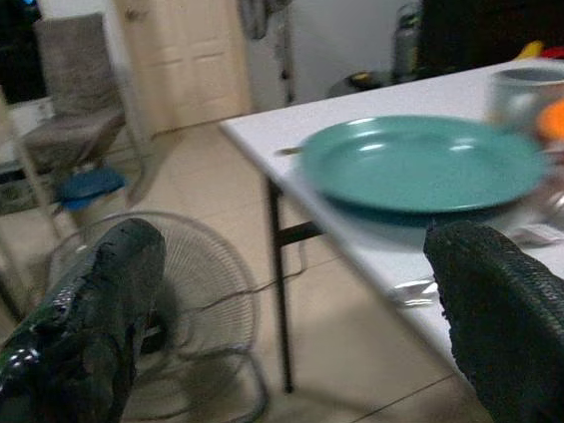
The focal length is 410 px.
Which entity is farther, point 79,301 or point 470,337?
point 470,337

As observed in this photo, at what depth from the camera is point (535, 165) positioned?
0.35 m

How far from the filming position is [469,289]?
81 mm

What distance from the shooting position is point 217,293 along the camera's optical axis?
34.70 inches

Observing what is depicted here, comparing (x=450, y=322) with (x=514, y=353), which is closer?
(x=514, y=353)

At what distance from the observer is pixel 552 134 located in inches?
15.05

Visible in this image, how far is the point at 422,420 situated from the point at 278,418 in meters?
0.32

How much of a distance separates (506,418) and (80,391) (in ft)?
0.24

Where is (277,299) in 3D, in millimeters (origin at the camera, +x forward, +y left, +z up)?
(820, 11, -177)

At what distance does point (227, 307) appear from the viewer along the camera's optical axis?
2.932 feet

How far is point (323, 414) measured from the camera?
929 millimetres

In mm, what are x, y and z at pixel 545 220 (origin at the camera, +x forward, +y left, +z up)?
(339, -216, -8)

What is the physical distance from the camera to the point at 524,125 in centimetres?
42.0

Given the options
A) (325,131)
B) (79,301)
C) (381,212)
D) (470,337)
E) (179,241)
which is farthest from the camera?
(179,241)

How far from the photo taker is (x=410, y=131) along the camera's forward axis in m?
0.46

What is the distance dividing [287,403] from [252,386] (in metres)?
0.10

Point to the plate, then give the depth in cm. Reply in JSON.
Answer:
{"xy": [418, 161], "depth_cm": 43.2}

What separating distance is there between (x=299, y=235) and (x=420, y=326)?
50.4cm
